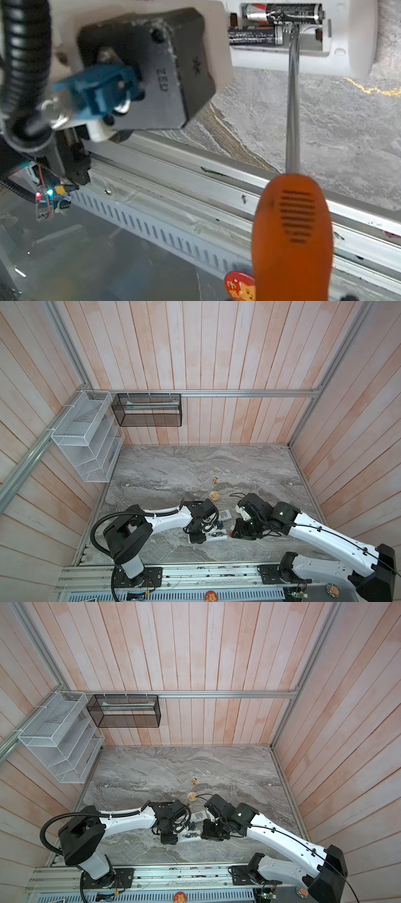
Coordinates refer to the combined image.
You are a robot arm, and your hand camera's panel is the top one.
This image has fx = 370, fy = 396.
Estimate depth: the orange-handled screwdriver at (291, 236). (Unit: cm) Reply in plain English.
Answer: The estimated depth of the orange-handled screwdriver at (291, 236) from the camera is 8.9 cm.
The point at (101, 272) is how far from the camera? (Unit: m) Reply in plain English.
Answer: Along the camera's viewing axis, the point at (101, 272) is 0.555 m out.
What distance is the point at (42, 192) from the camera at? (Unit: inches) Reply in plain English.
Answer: The point at (42, 192) lies at roughly 19.7 in from the camera.
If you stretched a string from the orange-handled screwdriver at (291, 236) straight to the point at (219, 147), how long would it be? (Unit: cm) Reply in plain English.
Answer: As the crow flies, the orange-handled screwdriver at (291, 236) to the point at (219, 147) is 19.3 cm.
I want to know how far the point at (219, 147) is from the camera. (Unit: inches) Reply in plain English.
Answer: The point at (219, 147) is at a depth of 11.1 in.
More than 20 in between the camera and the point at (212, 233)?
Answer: no
